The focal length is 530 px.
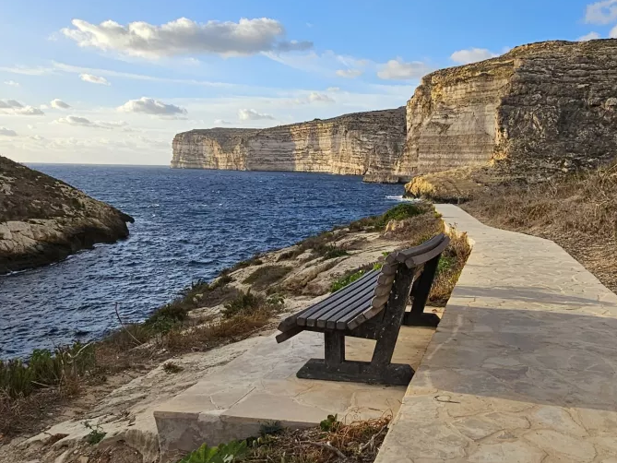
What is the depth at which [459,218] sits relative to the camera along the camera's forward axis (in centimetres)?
1502

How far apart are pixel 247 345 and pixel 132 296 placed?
390 inches

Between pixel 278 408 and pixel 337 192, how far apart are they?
62.6m

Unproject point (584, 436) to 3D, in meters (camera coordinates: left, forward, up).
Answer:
(-1.56, 2.90, -1.16)

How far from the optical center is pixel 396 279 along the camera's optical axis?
3.93m

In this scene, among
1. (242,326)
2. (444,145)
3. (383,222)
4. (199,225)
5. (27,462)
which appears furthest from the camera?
(444,145)

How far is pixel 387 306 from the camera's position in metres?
3.99

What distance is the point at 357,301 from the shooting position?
14.2ft

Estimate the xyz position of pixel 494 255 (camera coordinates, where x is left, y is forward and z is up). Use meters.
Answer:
(-3.21, 8.88, -0.42)

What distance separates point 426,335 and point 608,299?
2.33 m

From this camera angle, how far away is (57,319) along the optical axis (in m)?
13.5

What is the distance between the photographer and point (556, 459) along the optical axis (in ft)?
8.70

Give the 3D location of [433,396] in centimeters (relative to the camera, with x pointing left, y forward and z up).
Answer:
(-84, 349, -110)

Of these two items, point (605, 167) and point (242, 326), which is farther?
point (605, 167)

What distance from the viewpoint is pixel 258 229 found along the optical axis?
1211 inches

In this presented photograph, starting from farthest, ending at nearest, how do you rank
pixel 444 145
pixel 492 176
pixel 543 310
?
1. pixel 444 145
2. pixel 492 176
3. pixel 543 310

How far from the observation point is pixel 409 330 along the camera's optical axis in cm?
549

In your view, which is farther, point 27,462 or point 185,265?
point 185,265

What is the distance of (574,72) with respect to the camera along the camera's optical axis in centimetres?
3994

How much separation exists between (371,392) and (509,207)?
13.5m

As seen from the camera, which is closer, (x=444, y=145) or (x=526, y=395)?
(x=526, y=395)

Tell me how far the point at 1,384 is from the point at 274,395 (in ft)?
12.5

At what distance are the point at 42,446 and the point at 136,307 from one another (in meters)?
9.69
